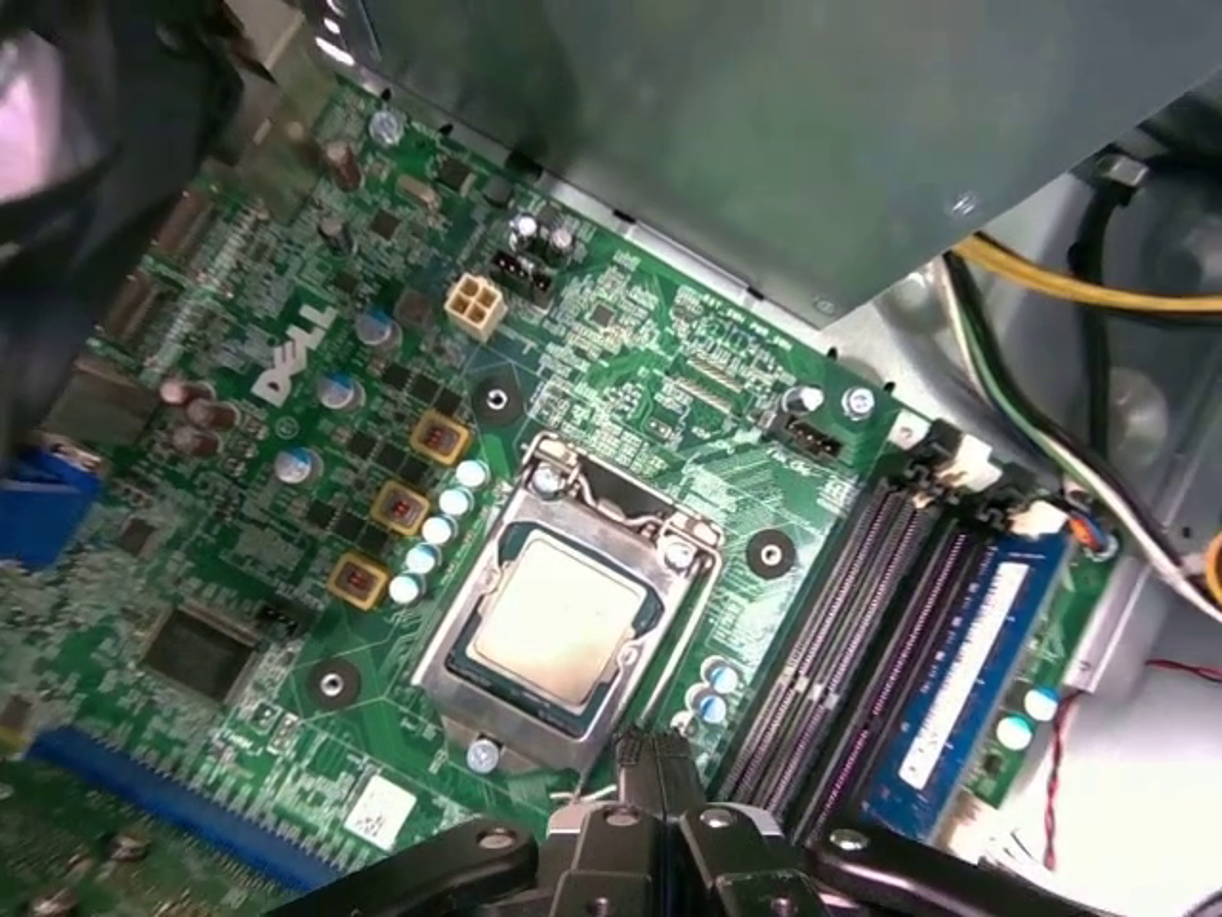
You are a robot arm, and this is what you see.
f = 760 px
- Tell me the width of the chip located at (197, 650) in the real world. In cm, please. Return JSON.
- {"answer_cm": 2.2}
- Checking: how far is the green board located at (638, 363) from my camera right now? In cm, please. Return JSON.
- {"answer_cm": 18.3}
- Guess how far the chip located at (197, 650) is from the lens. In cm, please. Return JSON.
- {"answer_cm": 16.7}
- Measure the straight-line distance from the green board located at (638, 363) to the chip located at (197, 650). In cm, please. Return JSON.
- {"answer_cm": 12.0}
